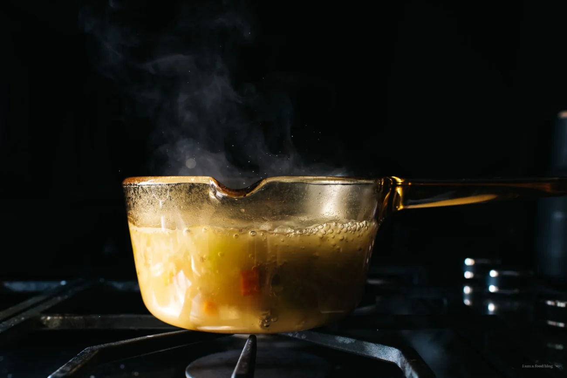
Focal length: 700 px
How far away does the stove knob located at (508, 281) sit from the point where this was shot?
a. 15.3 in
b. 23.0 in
b
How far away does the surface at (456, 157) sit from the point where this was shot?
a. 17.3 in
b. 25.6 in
b
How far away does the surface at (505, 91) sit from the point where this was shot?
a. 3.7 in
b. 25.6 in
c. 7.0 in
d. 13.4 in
b
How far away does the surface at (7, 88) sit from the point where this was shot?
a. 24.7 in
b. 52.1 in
a
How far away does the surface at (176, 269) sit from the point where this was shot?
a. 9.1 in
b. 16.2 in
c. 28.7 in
b
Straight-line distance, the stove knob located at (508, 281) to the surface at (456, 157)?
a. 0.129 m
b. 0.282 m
a
